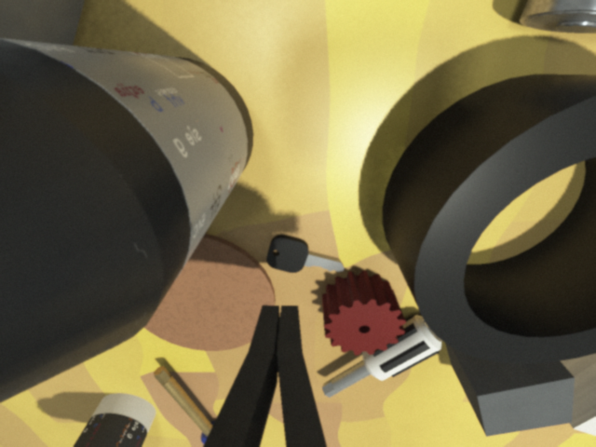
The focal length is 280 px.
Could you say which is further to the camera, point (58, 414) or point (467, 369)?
point (58, 414)

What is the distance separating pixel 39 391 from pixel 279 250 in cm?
25.0

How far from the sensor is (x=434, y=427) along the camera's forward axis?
0.238m

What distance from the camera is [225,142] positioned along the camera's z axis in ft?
0.266

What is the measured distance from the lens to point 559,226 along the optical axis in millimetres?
140

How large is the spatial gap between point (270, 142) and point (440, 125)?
7.0 cm

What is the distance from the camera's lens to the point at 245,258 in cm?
15.0

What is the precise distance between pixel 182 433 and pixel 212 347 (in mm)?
137

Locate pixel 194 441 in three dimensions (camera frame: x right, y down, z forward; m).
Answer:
(-0.099, 0.207, 0.262)

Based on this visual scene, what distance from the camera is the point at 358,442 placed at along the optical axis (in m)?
0.254

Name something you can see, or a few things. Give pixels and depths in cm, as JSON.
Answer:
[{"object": "gear", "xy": [361, 312], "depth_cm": 14.1}, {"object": "bottle", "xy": [102, 194], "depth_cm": 3.6}, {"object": "screwdriver", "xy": [390, 359], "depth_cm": 16.3}, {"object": "key", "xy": [297, 255], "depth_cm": 14.9}, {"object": "cube", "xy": [514, 393], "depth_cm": 13.7}, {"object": "coaster", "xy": [214, 299], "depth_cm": 16.6}]

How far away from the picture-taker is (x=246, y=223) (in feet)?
0.474

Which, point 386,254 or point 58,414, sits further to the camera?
point 58,414

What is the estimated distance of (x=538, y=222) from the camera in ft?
0.457

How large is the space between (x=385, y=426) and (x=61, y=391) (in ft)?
0.893

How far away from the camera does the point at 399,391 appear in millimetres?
213

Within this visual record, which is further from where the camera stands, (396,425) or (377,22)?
(396,425)

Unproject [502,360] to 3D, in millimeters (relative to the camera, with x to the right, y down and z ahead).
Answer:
(88, 59, 119)
